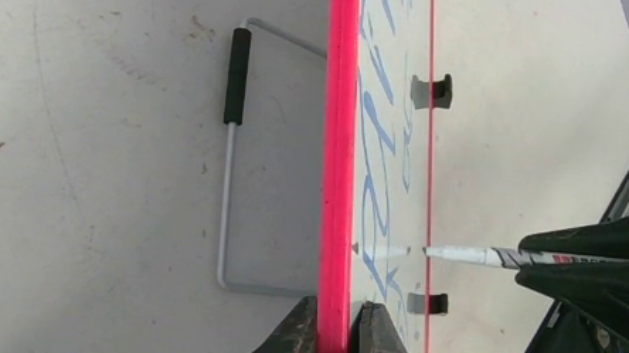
lateral gap to the marker at x=492, y=257 - Right by 6.8 centimetres
fingertips to the black grip at x=242, y=37 - 24.1 centimetres
depth reading for the marker at x=492, y=257 - 30.1 centimetres
